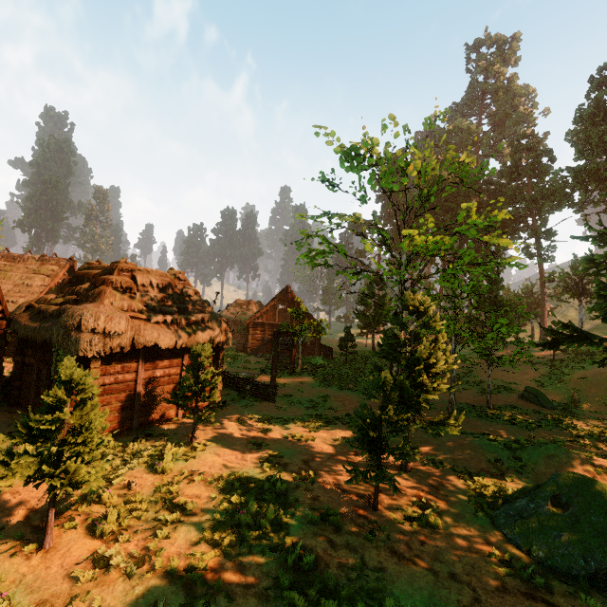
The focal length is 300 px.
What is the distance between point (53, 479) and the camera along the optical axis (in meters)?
5.63

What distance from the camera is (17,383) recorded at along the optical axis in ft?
43.0

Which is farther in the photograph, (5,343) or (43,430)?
(5,343)

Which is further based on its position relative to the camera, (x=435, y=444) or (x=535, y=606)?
(x=435, y=444)

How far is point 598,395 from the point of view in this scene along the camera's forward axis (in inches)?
810

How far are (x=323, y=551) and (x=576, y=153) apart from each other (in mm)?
46534

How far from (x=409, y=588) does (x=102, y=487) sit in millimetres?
7347

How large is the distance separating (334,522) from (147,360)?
8.94 metres

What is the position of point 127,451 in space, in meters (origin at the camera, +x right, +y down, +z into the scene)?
(-5.77, 4.86, 9.95)

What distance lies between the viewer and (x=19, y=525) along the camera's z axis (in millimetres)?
6508

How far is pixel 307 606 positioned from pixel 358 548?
1.83 meters

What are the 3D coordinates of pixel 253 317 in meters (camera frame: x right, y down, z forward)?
(-5.61, 1.55, 34.22)

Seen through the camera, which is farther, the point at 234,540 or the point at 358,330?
the point at 358,330

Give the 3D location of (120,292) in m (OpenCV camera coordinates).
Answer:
(-7.02, -0.42, 11.67)

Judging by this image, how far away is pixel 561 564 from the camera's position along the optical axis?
6465 mm

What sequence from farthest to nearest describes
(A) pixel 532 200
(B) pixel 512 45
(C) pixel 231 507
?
1. (B) pixel 512 45
2. (A) pixel 532 200
3. (C) pixel 231 507

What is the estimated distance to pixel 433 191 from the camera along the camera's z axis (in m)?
15.1

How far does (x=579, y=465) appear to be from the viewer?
397 inches

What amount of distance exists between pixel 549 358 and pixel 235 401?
29.6 metres

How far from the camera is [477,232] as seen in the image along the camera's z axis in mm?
13430

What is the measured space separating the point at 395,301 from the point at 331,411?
7.01 m

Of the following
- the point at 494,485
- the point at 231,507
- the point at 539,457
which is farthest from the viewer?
the point at 539,457

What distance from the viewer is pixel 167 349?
1281cm
